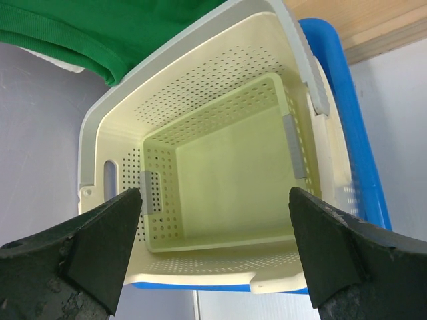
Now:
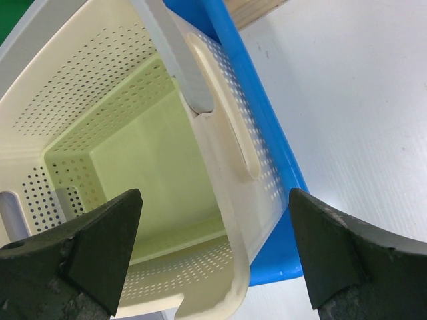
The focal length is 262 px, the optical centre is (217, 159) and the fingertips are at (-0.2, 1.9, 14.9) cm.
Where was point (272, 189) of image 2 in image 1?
[352, 205]
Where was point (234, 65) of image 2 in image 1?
[338, 92]
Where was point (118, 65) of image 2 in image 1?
[231, 78]
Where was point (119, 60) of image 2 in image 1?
[234, 74]
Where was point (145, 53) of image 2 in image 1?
[257, 72]
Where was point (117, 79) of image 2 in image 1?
[224, 90]
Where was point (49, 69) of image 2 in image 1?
[182, 70]
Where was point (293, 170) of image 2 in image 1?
[377, 193]
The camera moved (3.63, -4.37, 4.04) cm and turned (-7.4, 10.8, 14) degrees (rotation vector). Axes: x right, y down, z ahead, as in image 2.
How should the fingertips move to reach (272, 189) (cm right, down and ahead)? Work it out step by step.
Same point in image 1: (352, 205)
Lens distortion: small
Corrected for the turn = (352, 205) rotated by (7.4, -10.8, -14) degrees = (297, 143)
Shift in y = 143 - 189 = -46 px
Pixels from centre = 143 - 159 = -16 px
Depth = (focal length × move down - pixels from centre × move ahead) / shift = (262 × (-4.37) - (-16) × 4.04) / (-46) = (-1144.94 - (-64.64)) / (-46) = -1080.3 / (-46) = 23.5 cm
Right of the camera = (x - centre x) × depth / focal length = (272 - 217) × 23.5 / 262 = 4.9 cm
Down from the camera = (y - centre y) × depth / focal length = (189 - 159) × 23.5 / 262 = 2.7 cm
From the fingertips = (right, down, depth) - fingertips = (4.9, 2.7, 23.5) - (-0.2, 1.9, 14.9) = (5.1, 0.8, 8.6) cm
Between the fingers? no
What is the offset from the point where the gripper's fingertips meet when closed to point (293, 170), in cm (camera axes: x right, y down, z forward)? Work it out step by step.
Same point in image 1: (377, 193)
Lens distortion: small
Corrected for the turn = (377, 193) rotated by (7.4, -10.8, -14) degrees = (315, 127)
Shift in y = 127 - 170 = -43 px
Pixels from centre = 127 - 159 = -32 px
Depth = (focal length × move down - pixels from centre × move ahead) / shift = (262 × (-4.37) - (-32) × 4.04) / (-43) = (-1144.94 - (-129.28)) / (-43) = -1015.66 / (-43) = 23.6 cm
Right of the camera = (x - centre x) × depth / focal length = (293 - 217) × 23.6 / 262 = 6.8 cm
Down from the camera = (y - centre y) × depth / focal length = (170 - 159) × 23.6 / 262 = 1.0 cm
From the fingertips = (right, down, depth) - fingertips = (6.8, 1.0, 23.6) - (-0.2, 1.9, 14.9) = (7.0, -0.9, 8.7) cm
Between the fingers? no
